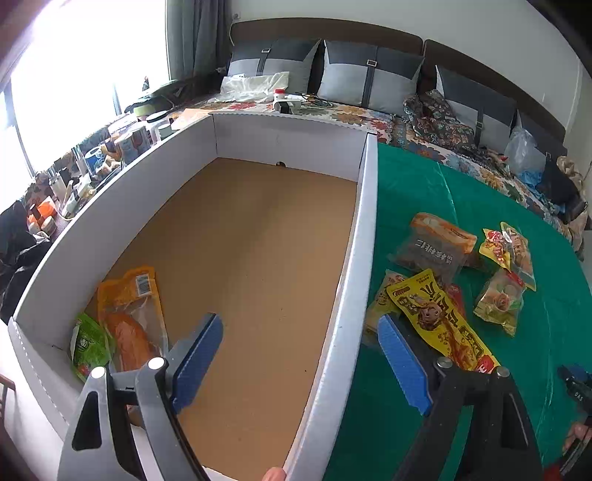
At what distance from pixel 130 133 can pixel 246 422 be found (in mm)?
785

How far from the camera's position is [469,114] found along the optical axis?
0.81 meters

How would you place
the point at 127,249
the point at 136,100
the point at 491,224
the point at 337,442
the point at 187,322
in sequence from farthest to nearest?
the point at 136,100
the point at 491,224
the point at 127,249
the point at 187,322
the point at 337,442

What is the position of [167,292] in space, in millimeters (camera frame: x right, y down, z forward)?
(-150, 45, 228)

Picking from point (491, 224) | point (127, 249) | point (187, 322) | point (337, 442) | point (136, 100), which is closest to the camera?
point (337, 442)

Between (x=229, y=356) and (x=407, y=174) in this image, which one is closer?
(x=229, y=356)

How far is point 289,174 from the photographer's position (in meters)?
0.40

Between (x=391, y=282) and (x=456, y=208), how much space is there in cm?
27.2

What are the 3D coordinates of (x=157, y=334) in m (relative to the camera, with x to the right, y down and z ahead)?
(-0.144, 0.083, 0.189)

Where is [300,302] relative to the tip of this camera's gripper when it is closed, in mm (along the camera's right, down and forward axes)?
(2, 17, 110)

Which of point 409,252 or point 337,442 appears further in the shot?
point 409,252

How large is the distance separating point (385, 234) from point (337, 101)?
1094mm

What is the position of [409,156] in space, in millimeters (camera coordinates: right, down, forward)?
(284, -248, 494)

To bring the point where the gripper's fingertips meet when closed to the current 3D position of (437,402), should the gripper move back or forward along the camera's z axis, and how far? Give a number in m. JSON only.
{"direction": "back", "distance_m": 0.082}

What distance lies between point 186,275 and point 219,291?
49mm

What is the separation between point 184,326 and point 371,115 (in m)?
1.15

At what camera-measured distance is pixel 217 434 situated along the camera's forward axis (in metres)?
0.14

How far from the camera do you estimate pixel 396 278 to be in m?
0.25

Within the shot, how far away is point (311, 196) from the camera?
359 millimetres

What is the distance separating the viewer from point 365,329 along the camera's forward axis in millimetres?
211

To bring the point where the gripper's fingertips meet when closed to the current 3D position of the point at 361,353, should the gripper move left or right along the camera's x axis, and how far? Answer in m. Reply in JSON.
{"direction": "right", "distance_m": 0.061}

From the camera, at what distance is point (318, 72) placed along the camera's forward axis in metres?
1.02

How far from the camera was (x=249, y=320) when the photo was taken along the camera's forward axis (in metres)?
0.22

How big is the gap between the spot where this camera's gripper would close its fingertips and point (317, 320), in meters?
0.10

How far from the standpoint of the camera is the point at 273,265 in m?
0.27

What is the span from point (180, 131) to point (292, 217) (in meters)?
0.25
